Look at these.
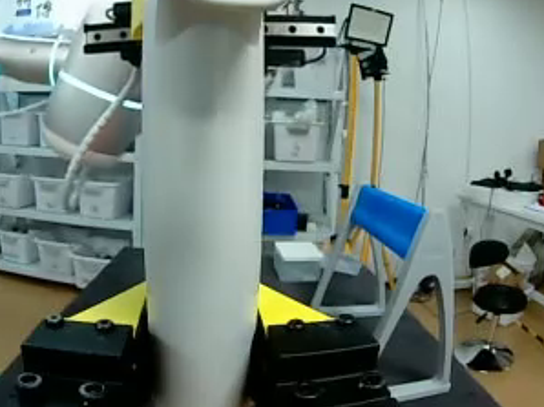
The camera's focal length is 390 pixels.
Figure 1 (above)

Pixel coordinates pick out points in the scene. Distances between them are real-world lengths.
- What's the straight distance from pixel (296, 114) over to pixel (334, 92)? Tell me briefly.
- That's roughly 0.26 meters.
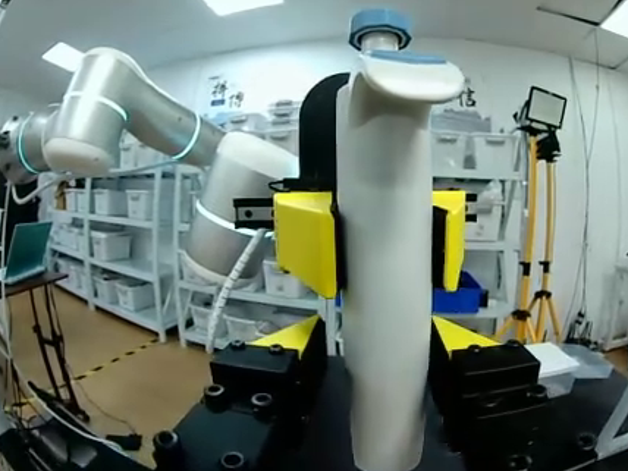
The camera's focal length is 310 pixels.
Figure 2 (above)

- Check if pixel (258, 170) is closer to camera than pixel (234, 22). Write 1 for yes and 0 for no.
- 1
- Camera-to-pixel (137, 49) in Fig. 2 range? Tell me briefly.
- Roughly 2.41 meters from the viewpoint.
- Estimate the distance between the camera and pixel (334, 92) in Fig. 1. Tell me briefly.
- Close to 2.18 meters.
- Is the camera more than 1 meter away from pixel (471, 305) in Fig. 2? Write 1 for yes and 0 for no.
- 1
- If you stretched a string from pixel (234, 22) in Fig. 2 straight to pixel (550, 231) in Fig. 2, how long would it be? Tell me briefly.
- Close to 2.93 meters.
